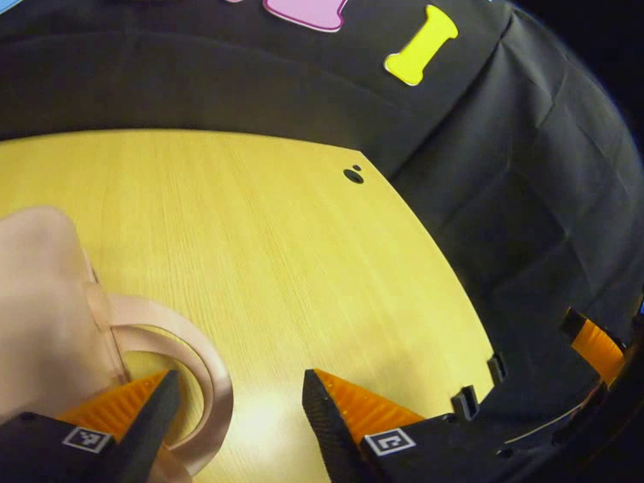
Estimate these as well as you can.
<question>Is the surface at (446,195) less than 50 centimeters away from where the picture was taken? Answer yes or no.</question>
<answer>No.</answer>
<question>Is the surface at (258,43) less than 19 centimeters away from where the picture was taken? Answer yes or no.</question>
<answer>No.</answer>
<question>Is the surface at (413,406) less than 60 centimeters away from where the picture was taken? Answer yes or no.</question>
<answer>Yes.</answer>
